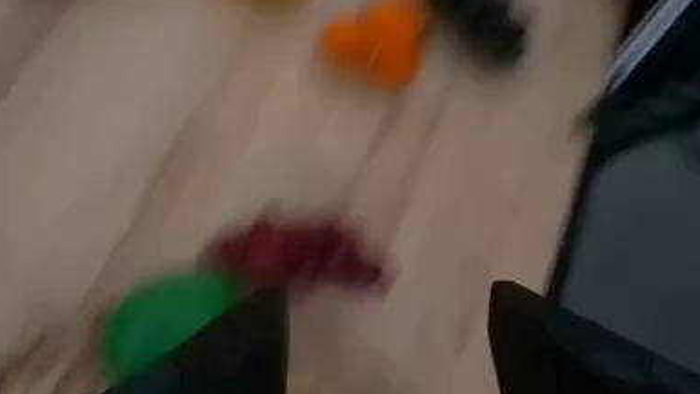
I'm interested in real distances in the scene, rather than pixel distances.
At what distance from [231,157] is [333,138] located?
8.5 centimetres

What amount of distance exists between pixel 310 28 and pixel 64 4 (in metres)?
0.187

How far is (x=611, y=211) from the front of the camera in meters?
1.699

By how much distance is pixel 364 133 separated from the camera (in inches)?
19.37

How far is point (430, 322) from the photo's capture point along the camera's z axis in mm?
475

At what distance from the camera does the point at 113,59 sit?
0.427 meters

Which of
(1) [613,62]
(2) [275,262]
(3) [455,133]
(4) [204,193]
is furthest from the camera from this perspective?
(1) [613,62]

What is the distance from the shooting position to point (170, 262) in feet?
1.343

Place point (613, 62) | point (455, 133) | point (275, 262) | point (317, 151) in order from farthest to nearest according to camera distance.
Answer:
point (613, 62) > point (455, 133) > point (317, 151) > point (275, 262)

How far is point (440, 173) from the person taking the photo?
512 mm

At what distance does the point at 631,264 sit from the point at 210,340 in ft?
5.934

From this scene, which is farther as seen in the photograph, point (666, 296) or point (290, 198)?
point (666, 296)

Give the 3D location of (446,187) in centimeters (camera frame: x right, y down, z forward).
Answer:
(8.3, -0.8, 51.1)

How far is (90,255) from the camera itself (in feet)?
1.281

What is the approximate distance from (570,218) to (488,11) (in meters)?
0.205

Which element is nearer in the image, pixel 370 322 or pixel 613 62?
pixel 370 322

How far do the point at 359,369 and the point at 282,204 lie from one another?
0.136 metres

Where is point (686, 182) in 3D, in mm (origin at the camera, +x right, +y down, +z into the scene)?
(1051, -45, 1845)

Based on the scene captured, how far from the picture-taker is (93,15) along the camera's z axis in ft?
1.406

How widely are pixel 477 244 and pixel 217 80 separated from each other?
255 millimetres

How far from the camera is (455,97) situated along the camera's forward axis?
536 millimetres

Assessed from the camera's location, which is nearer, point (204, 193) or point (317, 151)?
point (204, 193)

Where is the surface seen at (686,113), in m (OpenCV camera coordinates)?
(0.431, -0.107, 0.758)
